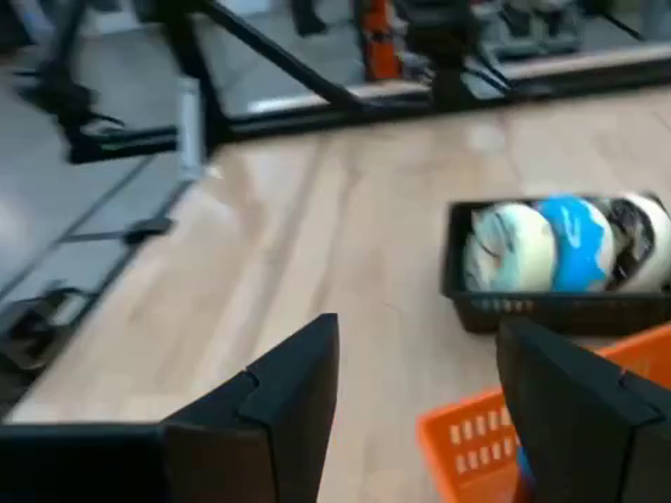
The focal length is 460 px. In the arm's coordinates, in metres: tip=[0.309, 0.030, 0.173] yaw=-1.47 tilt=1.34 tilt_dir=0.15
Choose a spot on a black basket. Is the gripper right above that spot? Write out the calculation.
Black basket: pixel (604, 313)
Going straight down, the gripper lands: below the image
Error right in the image ≈ 0.108 m
Error up in the image ≈ 0.128 m
Image right, in the arm's axes = (cos(yaw), sin(yaw)) = (cos(-1.47), sin(-1.47)) = (0.101, -0.995)
Image up, in the arm's axes = (-sin(yaw), cos(yaw)) = (0.995, 0.101)
Move = error right × image right + error up × image up = 0.108 × (0.101, -0.995) + 0.128 × (0.995, 0.101) = (0.138, -0.095) m
Goal = tip + move = (0.309, 0.030) + (0.138, -0.095) = (0.447, -0.065) m
Length of the move = √(0.138² + (-0.095)²) = 0.168 m
Lined up (within 0.02 m)? 0.168 ≥ 0.02, so no
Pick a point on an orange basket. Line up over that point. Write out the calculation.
Orange basket: pixel (464, 432)
Going straight down, the gripper lands: below the image
Error right in the image ≈ 0.012 m
Error up in the image ≈ 0.056 m
Image right, in the arm's axes = (cos(yaw), sin(yaw)) = (cos(-1.47), sin(-1.47)) = (0.101, -0.995)
Image up, in the arm's axes = (-sin(yaw), cos(yaw)) = (0.995, 0.101)
Move = error right × image right + error up × image up = 0.012 × (0.101, -0.995) + 0.056 × (0.995, 0.101) = (0.057, -0.006) m
Goal = tip + move = (0.309, 0.030) + (0.057, -0.006) = (0.366, 0.024) m
Length of the move = √(0.057² + (-0.006)²) = 0.057 m
Lined up before moving (within 0.02 m)? 0.057 ≥ 0.02, so no
